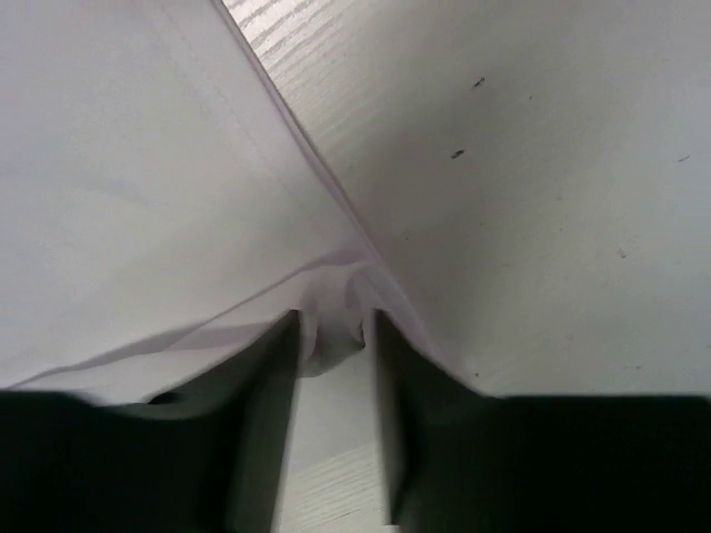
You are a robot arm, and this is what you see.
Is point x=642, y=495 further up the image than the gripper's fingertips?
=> no
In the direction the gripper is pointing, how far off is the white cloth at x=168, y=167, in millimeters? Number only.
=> 37
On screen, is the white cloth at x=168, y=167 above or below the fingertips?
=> above
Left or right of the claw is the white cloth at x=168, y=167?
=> left
